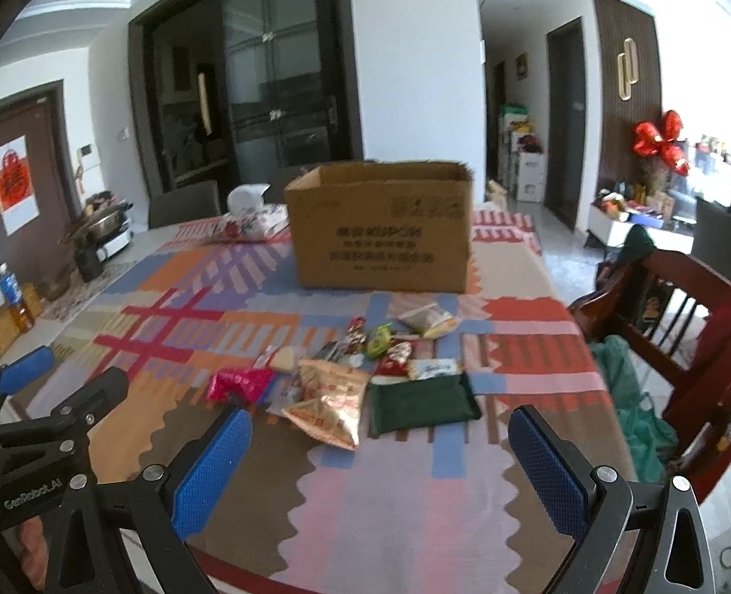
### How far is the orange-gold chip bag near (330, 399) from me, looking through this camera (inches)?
9.1

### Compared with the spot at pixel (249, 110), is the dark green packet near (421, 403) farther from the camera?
no

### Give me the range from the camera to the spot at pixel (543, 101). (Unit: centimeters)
263.6

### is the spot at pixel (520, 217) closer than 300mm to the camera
no

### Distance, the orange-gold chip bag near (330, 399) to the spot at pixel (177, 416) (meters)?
0.177

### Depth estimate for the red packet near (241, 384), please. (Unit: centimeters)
26.1

